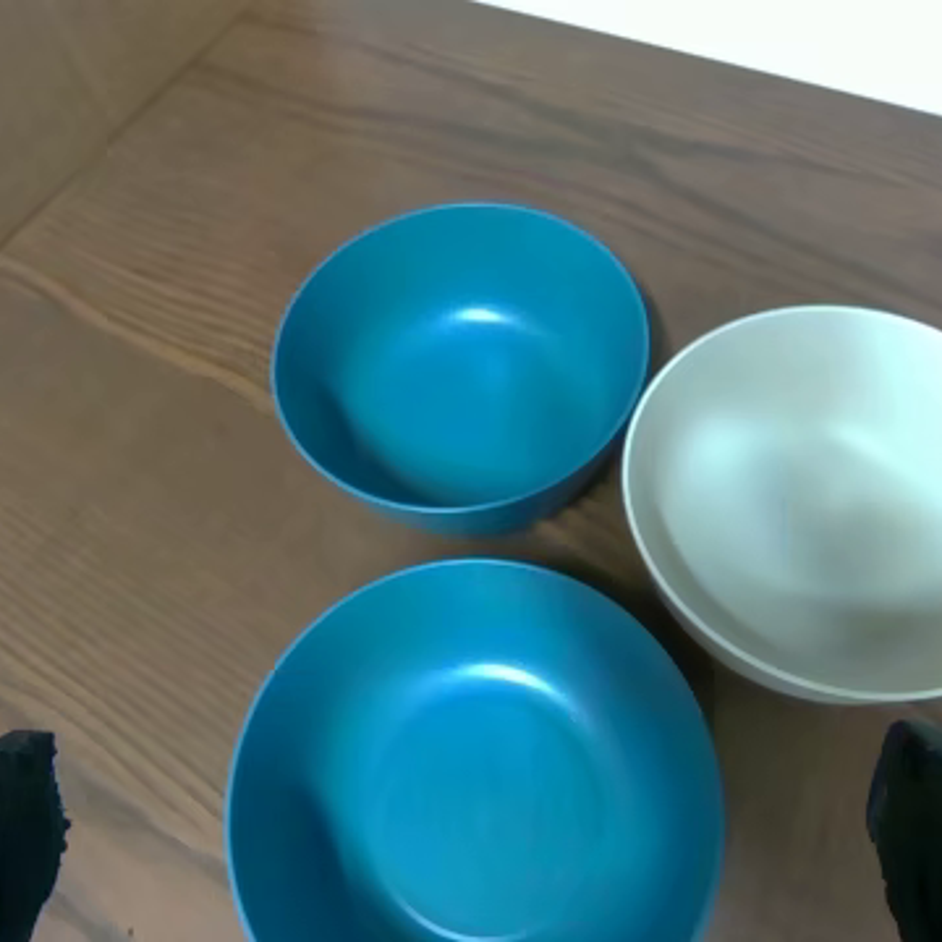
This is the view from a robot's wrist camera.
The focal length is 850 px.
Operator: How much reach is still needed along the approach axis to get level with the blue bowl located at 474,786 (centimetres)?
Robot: 18.0
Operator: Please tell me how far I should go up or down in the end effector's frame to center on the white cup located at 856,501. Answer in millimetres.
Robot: down: 109
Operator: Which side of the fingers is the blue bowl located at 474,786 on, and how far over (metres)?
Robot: right: 0.010
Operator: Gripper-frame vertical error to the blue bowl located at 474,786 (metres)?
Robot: down: 0.191
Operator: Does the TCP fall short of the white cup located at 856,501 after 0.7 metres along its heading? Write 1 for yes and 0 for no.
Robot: 0
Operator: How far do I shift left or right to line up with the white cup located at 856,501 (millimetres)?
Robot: right: 185
